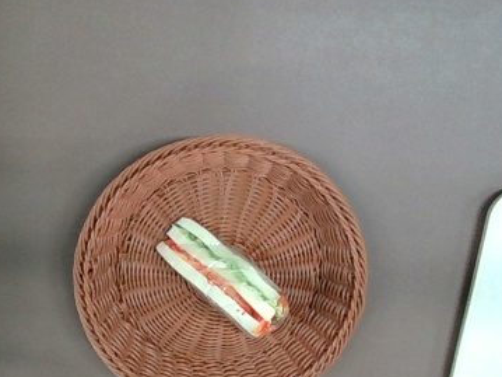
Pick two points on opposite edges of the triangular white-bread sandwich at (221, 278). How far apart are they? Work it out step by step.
Physical size ≈ 4.9 cm
Edge pixels: (207, 296), (242, 255)
Size in pixels = √((242 - 207)² + (296 - 255)²) = 54 px
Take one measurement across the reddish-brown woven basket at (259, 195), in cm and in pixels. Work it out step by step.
Physical size ≈ 29.0 cm
Edge pixels: (74, 274), (365, 274)
Size in pixels = 365 - 74 = 291 px
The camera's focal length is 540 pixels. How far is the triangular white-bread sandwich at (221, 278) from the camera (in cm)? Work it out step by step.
Distance = focal length × physical size / size in pixels = 540 × 4.9 / 54 = 49.0 cm
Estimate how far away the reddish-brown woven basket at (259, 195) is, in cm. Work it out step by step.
Distance = focal length × physical size / size in pixels = 540 × 29.0 / 291 = 53.8 cm
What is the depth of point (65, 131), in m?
0.56
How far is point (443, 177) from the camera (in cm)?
57.3
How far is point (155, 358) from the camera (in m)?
0.59
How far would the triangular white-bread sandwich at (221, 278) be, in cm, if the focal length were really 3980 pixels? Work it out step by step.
Distance = focal length × physical size / size in pixels = 3980 × 4.9 / 54 = 361.1 cm
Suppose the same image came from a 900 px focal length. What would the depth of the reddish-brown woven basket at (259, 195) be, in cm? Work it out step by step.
Distance = focal length × physical size / size in pixels = 900 × 29.0 / 291 = 89.7 cm
